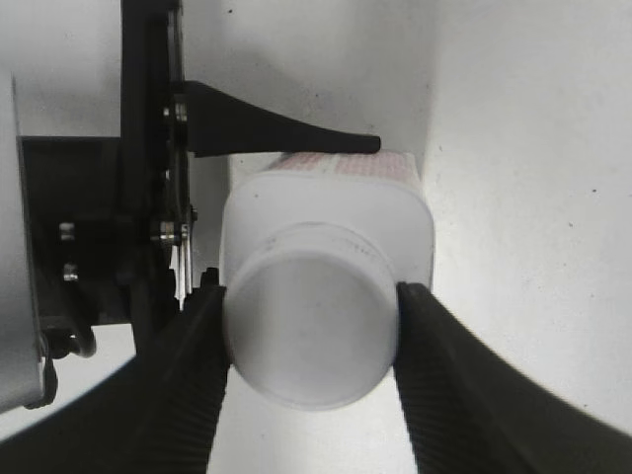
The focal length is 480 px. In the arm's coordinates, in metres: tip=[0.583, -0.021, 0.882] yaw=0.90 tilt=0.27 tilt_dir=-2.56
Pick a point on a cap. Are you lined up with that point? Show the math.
Cap: pixel (311, 321)
Spot straight below the gripper: (314, 321)
Offset right in the picture ≈ 0.004 m
Offset up in the picture ≈ 0.012 m
Picture right, in the arm's axes = (cos(yaw), sin(yaw)) = (cos(0.90), sin(0.90)) = (0.622, 0.783)
Picture up, in the arm's axes = (-sin(yaw), cos(yaw)) = (-0.783, 0.622)
Move = offset right × picture right + offset up × picture up = 0.004 × (0.622, 0.783) + 0.012 × (-0.783, 0.622) = (-0.007, 0.011) m
New position = tip + move = (0.583, -0.021) + (-0.007, 0.011) = (0.576, -0.010) m
Length of the move = √((-0.007)² + 0.011²) = 0.013 m
Lined up (within 0.02 m)? 0.013 < 0.02, so yes
